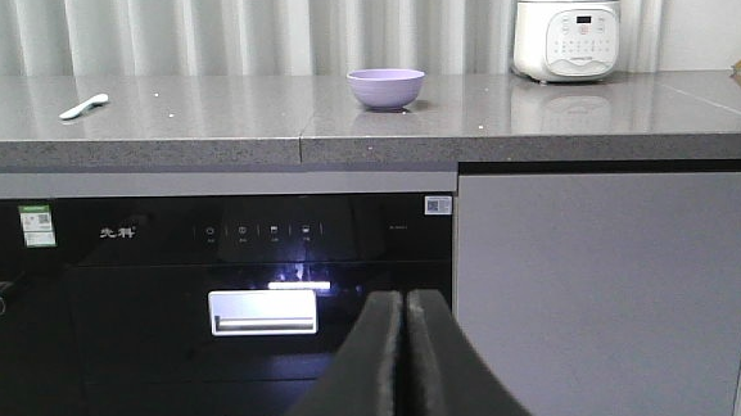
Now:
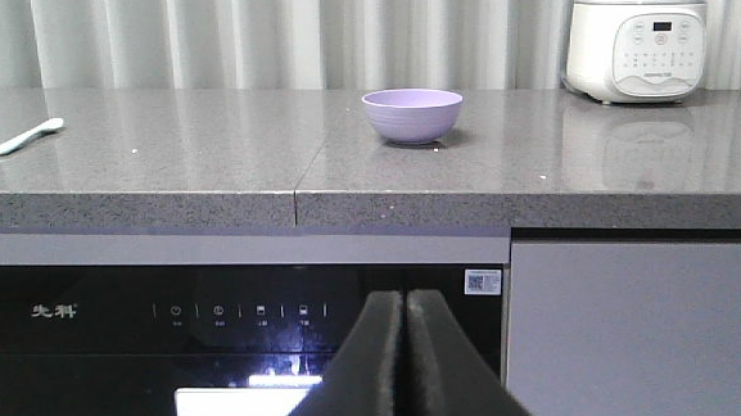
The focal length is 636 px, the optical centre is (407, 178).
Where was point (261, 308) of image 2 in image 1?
[274, 228]
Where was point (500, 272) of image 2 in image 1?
[450, 198]
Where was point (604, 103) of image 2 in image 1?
[541, 82]
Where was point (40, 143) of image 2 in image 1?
[93, 112]
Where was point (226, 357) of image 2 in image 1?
[248, 266]
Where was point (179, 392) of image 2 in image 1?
[211, 294]
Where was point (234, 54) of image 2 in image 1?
[237, 47]
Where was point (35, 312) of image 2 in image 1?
[102, 233]
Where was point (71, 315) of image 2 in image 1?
[130, 235]
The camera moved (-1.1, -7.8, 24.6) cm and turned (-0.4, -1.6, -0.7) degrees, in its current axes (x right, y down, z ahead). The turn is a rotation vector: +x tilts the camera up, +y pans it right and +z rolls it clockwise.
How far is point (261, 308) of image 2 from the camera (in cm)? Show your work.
Match in image 1: (274, 228)
Lens distortion: small
Without the rotation = (274, 228) rotated by (0.4, 1.6, 0.7) degrees = (292, 222)
Parallax in y = 222 - 308 = -86 px
Pixels from centre = 222 - 178 = 44 px
Depth = (focal length × move down - pixels from centre × move ahead) / parallax = (636 × (-7.8) - 44 × 24.6) / (-86) = (-4960.8 - 1082.4) / (-86) = -6043.2 / (-86) = 70.3 cm
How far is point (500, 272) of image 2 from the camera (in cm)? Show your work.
Match in image 1: (450, 198)
Lens distortion: small
Without the rotation = (450, 198) rotated by (0.4, 1.6, 0.7) degrees = (468, 194)
Parallax in y = 194 - 272 = -78 px
Pixels from centre = 194 - 178 = 16 px
Depth = (focal length × move down - pixels from centre × move ahead) / parallax = (636 × (-7.8) - 16 × 24.6) / (-78) = (-4960.8 - 393.6) / (-78) = -5354.4 / (-78) = 68.6 cm
